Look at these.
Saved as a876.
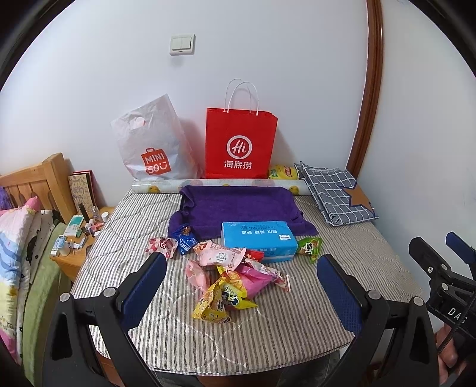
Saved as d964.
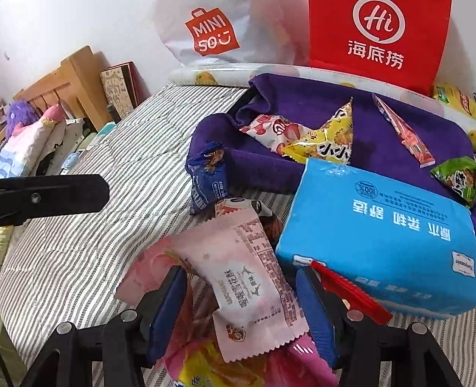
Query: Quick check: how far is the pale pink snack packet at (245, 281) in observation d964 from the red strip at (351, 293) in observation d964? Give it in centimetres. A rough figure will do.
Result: approximately 6 centimetres
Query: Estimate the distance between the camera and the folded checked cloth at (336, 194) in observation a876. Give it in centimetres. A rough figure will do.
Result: approximately 63 centimetres
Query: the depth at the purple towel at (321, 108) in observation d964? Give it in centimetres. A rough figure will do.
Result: approximately 31 centimetres
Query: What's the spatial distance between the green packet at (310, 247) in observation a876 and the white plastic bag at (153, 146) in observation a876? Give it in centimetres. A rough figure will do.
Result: approximately 53 centimetres
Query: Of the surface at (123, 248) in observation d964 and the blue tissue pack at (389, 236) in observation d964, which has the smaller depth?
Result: the blue tissue pack at (389, 236) in observation d964
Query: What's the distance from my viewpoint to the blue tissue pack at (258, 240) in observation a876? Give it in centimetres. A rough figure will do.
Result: approximately 37 centimetres
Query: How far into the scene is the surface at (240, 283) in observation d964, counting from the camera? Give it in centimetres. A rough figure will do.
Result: approximately 10 centimetres
